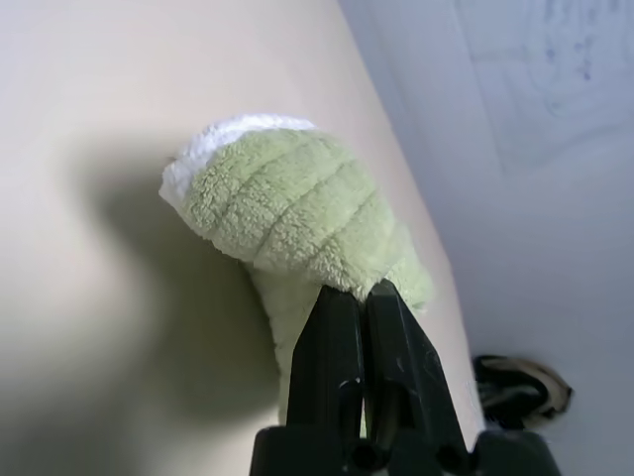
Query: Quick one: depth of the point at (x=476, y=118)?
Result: approximately 797mm
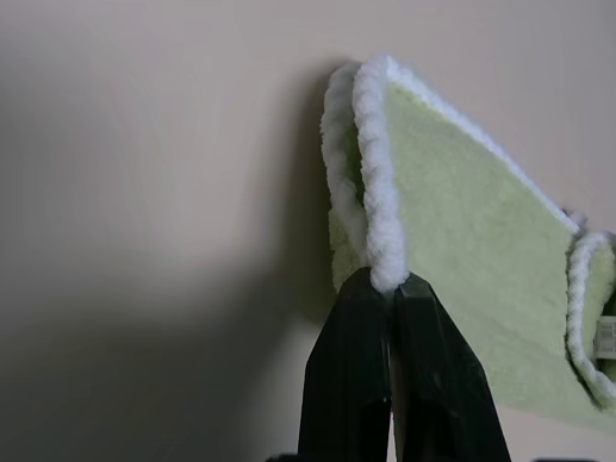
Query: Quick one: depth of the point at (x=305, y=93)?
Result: approximately 156mm
